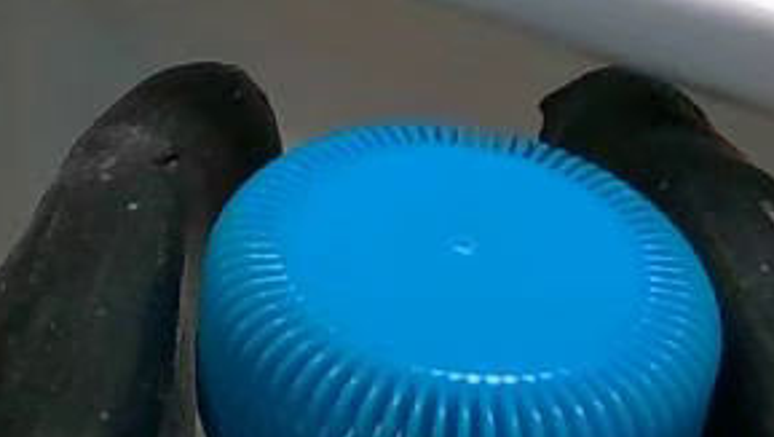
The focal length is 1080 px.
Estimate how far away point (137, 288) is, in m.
0.064
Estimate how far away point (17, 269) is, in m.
0.066
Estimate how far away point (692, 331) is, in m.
0.063
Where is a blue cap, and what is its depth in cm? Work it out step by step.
Pixel: (459, 336)
Edge pixels: (200, 333), (696, 433)
Size in pixels = √((696 − 200)² + (433 − 333)²) = 506 px
Physical size ≈ 2.9 cm
Depth = focal length × physical size ÷ size in pixels = 1080 × 2.9 ÷ 506 = 6.2 cm
